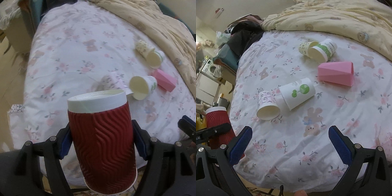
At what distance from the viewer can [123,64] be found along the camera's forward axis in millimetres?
305

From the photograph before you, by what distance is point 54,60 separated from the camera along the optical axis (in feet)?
0.812

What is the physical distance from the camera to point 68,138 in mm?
86

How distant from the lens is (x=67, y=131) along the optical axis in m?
0.090

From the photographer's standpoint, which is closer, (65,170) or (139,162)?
(65,170)

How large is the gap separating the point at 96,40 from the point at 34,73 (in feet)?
0.830

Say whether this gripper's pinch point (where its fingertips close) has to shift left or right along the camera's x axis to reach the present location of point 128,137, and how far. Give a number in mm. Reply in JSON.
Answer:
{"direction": "right", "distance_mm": 21}

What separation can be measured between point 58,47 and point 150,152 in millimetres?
351

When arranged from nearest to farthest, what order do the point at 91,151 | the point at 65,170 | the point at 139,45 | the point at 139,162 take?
the point at 91,151, the point at 65,170, the point at 139,162, the point at 139,45

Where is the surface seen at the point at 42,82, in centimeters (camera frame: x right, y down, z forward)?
(-15.1, -4.1, 21.8)

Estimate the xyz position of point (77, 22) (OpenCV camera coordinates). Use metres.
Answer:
(-0.103, -0.351, 0.320)

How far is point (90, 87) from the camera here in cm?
25.7

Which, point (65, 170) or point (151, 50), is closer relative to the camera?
point (65, 170)

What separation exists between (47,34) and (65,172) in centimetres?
46.0

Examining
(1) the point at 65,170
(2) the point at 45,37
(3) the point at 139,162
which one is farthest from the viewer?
(2) the point at 45,37

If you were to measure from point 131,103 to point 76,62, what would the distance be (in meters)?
0.211

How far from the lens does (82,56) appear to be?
280 millimetres

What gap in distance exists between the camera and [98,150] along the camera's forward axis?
0.236 feet

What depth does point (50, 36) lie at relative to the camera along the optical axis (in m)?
0.267

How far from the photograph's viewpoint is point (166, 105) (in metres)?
0.288

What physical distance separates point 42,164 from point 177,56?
2.284ft

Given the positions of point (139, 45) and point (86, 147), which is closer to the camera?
point (86, 147)

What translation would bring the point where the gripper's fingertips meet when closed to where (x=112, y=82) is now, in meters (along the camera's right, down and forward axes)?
(0.026, -0.069, 0.083)

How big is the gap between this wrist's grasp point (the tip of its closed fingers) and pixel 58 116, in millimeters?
134

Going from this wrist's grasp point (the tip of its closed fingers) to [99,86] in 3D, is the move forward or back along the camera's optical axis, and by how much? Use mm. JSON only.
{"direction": "forward", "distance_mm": 132}

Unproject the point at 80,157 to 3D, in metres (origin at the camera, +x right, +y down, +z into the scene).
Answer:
(-0.020, 0.062, 0.083)

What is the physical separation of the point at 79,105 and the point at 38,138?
0.593ft
